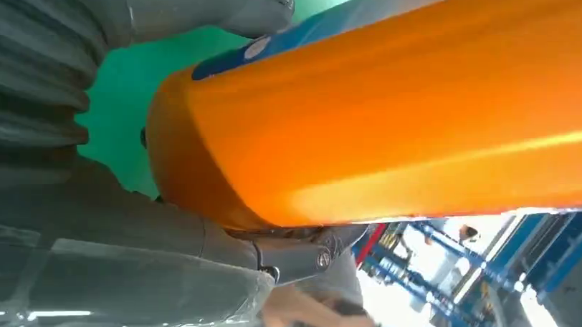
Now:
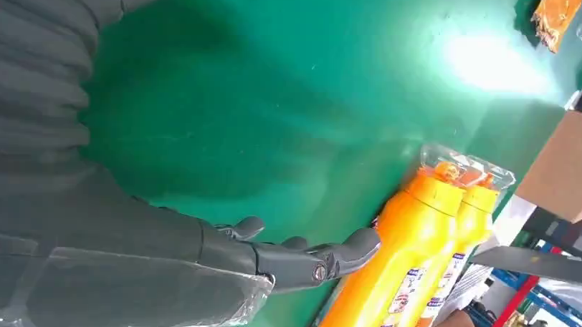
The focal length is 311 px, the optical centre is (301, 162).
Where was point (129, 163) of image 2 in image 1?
out of view
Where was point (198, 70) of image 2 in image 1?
out of view
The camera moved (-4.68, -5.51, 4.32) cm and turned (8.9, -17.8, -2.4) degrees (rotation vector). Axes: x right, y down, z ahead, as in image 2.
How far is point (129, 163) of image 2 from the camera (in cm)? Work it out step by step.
In image 1: out of view, so can't triangulate
Estimated depth: about 13.3 cm
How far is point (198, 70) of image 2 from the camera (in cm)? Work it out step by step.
In image 1: out of view, so can't triangulate
Estimated depth: about 13.2 cm
